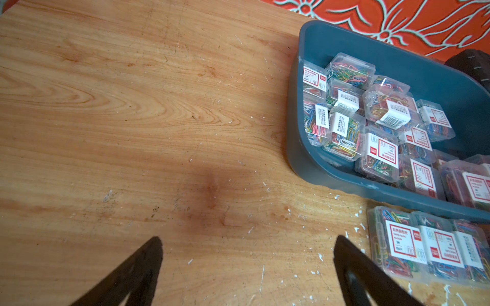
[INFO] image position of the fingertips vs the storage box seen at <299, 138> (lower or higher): lower
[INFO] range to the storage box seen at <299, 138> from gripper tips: 11.0 cm
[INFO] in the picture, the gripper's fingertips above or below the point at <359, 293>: above
